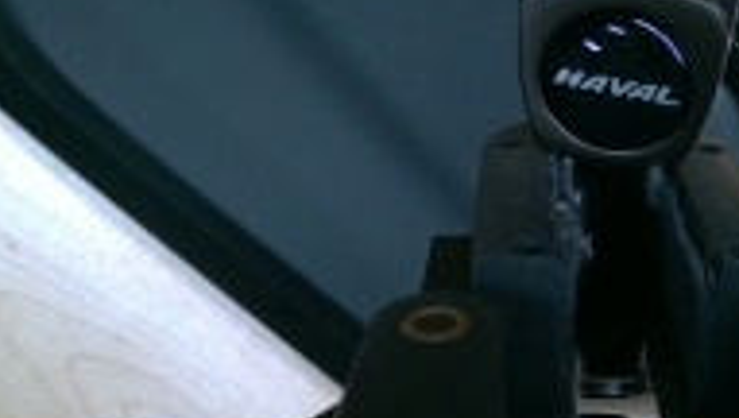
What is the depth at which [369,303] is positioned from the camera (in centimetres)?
26.6

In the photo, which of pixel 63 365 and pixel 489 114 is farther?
pixel 63 365

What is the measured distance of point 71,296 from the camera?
0.276 metres

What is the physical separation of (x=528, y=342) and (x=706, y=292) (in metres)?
0.017

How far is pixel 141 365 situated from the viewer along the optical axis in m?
0.276

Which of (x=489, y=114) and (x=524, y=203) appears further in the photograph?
(x=489, y=114)

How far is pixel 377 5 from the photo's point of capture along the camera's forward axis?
0.257m

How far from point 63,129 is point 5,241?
1.50 inches

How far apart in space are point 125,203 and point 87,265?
0.073 ft

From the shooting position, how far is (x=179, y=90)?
26.6cm

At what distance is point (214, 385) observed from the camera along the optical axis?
27.4 cm

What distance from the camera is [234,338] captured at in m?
0.272

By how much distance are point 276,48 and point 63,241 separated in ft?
0.283

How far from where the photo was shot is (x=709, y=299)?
0.241 ft

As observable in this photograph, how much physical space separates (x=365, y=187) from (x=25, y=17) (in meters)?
0.111

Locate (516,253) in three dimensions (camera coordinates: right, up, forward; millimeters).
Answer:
(14, -4, 79)

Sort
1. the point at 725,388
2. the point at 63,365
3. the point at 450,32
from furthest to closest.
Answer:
the point at 63,365 > the point at 450,32 > the point at 725,388

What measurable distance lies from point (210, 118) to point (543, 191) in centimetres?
19.0

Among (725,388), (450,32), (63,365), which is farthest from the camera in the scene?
(63,365)

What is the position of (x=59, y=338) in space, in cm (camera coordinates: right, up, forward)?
(-9.1, -3.8, 27.7)

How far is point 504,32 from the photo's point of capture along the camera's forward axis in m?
0.253

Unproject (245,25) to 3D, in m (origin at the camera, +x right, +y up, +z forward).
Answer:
(-0.036, 0.056, 0.262)

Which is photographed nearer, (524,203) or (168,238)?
(524,203)
